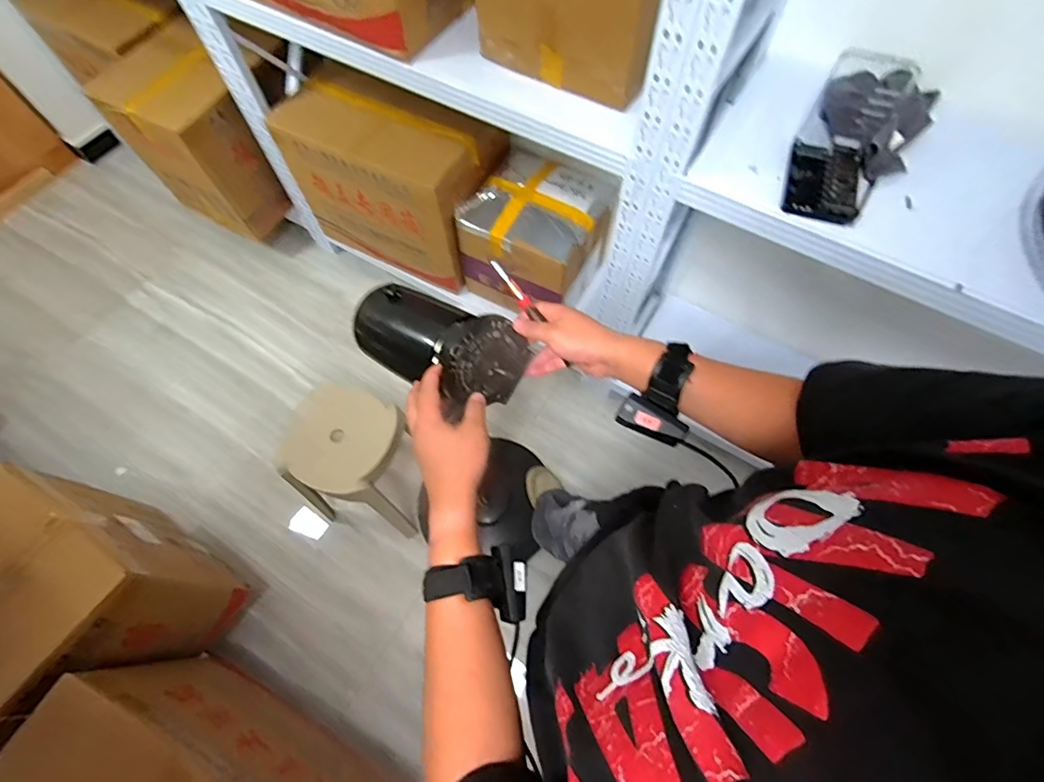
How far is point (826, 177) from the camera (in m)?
0.788
